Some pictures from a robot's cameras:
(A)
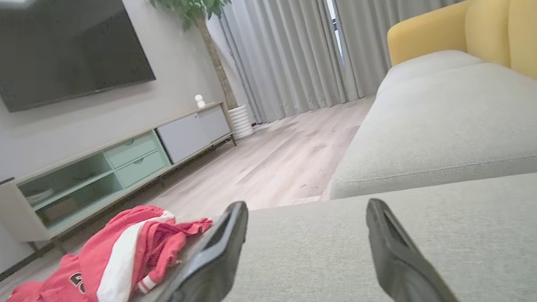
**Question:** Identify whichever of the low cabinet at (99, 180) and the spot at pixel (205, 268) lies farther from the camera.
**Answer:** Farther: the low cabinet at (99, 180)

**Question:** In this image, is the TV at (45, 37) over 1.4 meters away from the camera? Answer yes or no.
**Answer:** yes

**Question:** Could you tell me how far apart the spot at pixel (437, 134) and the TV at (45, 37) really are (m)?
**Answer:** The distance is about 2.55 meters.

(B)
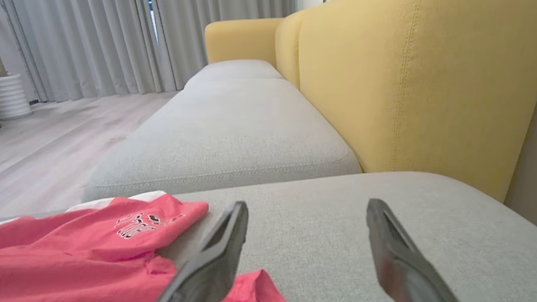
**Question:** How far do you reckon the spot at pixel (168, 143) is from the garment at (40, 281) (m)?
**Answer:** Around 0.46 meters, point to point.

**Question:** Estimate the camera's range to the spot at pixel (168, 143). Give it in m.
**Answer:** 0.66 meters, roughly.

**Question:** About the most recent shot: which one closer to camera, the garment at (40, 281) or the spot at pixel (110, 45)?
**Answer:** The garment at (40, 281) is in front.

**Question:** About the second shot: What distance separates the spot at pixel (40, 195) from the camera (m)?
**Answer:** 1.33 meters.

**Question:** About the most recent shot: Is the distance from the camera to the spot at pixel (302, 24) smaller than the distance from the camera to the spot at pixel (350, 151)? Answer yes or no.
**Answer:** no

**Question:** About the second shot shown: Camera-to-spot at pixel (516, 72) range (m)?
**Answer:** That's 0.47 meters.

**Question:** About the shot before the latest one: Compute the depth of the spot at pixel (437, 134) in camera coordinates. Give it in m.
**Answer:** Estimated at 0.59 meters.

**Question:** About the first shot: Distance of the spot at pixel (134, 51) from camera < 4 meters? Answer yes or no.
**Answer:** yes

